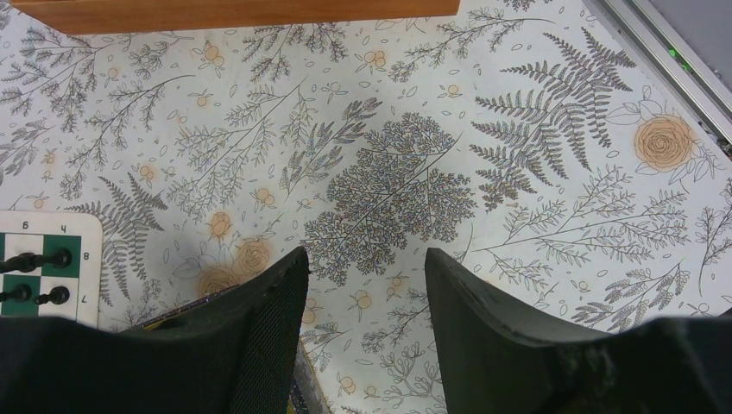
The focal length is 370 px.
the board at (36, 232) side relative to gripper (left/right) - left
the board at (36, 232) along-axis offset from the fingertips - 4.5 inches
